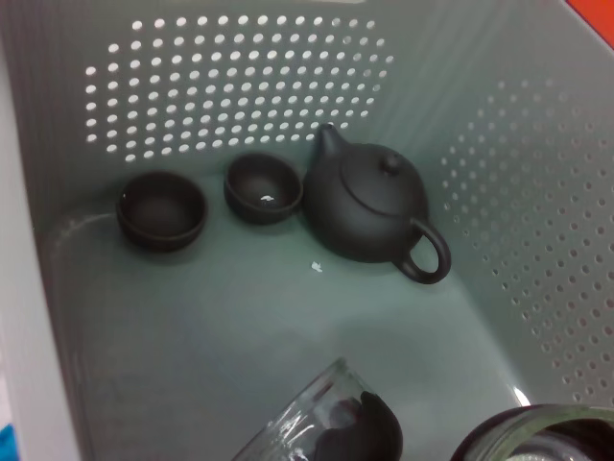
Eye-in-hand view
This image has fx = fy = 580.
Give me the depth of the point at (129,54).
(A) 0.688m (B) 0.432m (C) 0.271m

C

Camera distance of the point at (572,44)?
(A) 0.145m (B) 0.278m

B

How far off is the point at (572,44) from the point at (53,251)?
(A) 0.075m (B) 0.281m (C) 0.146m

B

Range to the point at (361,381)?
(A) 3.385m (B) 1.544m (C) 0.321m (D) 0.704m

C

